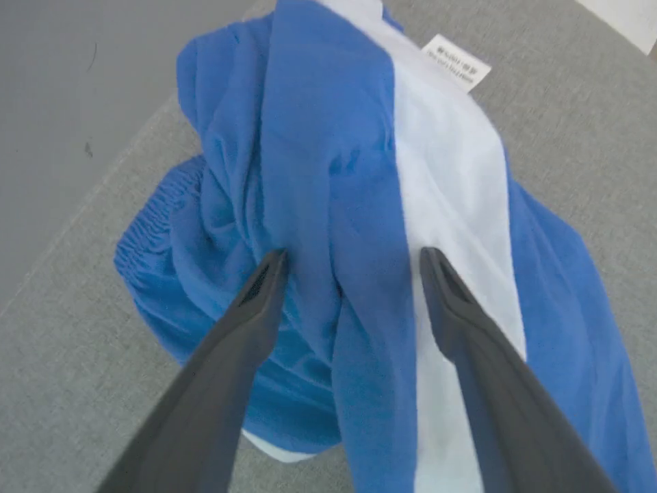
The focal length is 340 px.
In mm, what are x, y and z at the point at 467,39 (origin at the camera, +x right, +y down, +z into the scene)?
(84, -125, 190)

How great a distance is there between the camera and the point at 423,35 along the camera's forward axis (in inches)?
7.54

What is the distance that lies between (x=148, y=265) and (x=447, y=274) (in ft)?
0.40

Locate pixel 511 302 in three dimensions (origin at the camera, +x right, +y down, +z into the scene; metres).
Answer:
(0.064, 0.019, 0.114)

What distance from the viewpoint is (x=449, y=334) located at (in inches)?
3.25

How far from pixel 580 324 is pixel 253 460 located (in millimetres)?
151

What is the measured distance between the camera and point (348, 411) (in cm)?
10.8

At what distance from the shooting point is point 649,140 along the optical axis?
0.18 m

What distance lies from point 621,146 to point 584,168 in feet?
0.10

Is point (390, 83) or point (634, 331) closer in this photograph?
point (390, 83)

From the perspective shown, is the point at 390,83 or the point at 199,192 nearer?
the point at 390,83

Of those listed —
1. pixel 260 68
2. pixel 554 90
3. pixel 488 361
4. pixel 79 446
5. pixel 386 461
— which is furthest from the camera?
pixel 554 90

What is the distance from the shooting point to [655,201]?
0.17 m

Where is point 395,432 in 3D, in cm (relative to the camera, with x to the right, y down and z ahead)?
(2.1, 5.8, 10.4)

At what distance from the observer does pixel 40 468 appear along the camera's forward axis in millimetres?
158

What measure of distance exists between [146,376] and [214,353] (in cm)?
11.6

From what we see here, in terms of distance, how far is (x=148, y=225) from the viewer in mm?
149

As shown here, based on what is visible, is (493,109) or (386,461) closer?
(386,461)

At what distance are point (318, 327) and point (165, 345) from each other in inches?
2.79

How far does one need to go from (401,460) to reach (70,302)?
0.565ft

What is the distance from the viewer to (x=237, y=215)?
0.396 feet

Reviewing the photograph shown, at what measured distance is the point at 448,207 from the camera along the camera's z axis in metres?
0.12

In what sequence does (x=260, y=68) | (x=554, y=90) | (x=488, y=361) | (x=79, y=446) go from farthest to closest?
(x=554, y=90) > (x=79, y=446) > (x=260, y=68) > (x=488, y=361)
